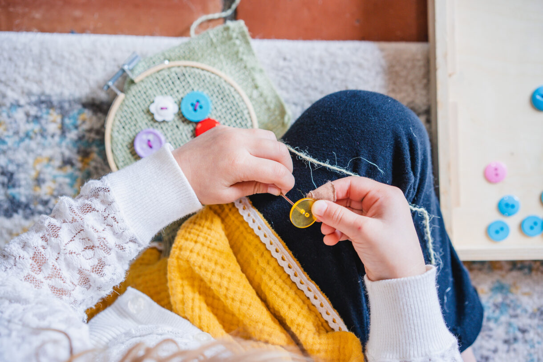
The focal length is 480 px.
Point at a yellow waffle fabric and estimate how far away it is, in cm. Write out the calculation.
Position in the image: (235, 288)
Edge pixels: (150, 249), (361, 349)
Span in pixels = sqrt((361 - 150)^2 + (349 - 249)^2) = 233 px
Real span ≈ 19.2 cm
Distance = focal length * real span / span in pixels = 480 * 19.2 / 233 = 39.6 cm
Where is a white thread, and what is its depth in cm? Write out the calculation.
Position in the image: (352, 174)
Edge pixels: (285, 143), (432, 239)
Span in pixels = sqrt((432 - 285)^2 + (239 - 143)^2) = 176 px
Real span ≈ 15.0 cm
Distance = focal length * real span / span in pixels = 480 * 15.0 / 176 = 40.9 cm
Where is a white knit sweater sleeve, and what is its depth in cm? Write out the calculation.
Position in the image: (407, 322)
Edge pixels: (366, 276), (432, 361)
Span in pixels = sqrt((432 - 366)^2 + (361 - 276)^2) = 108 px
Real span ≈ 7.9 cm
Distance = focal length * real span / span in pixels = 480 * 7.9 / 108 = 35.1 cm
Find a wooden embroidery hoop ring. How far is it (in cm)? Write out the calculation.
Position in the image: (155, 70)
Edge pixels: (105, 121), (231, 79)
Span in pixels = sqrt((231 - 105)^2 + (121 - 79)^2) = 133 px
Real span ≈ 12.9 cm
Distance = focal length * real span / span in pixels = 480 * 12.9 / 133 = 46.6 cm
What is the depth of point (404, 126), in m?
0.403
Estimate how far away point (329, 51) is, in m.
0.532
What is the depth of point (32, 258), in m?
0.360
